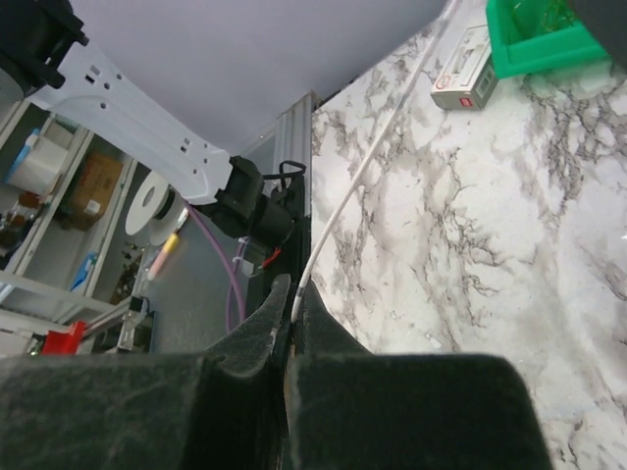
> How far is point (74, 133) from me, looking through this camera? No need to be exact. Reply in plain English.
In this image, the depth of point (74, 133) is roughly 234 cm.
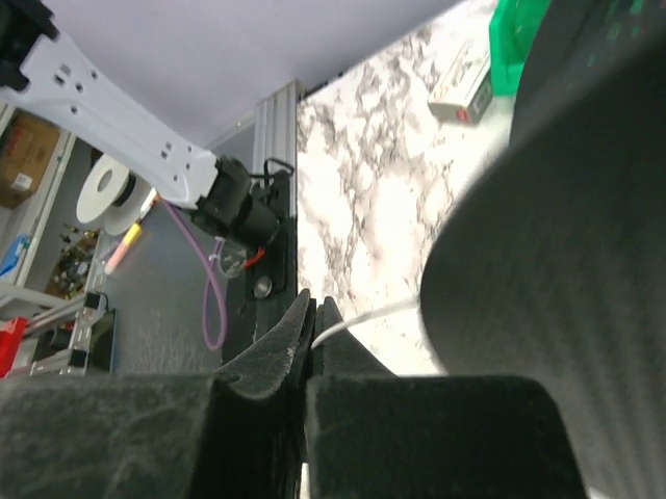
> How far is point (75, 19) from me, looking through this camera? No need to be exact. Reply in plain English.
In this image, the depth of point (75, 19) is roughly 60 cm.
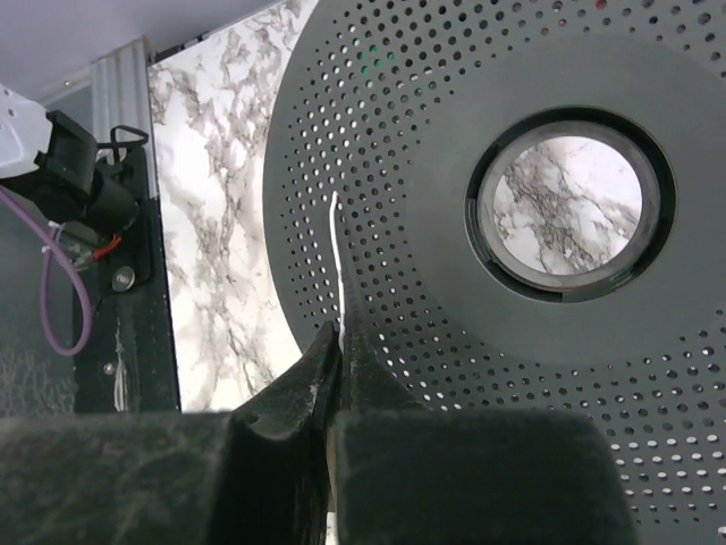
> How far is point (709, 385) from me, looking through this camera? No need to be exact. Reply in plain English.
In this image, the depth of point (709, 385) is roughly 11 cm.
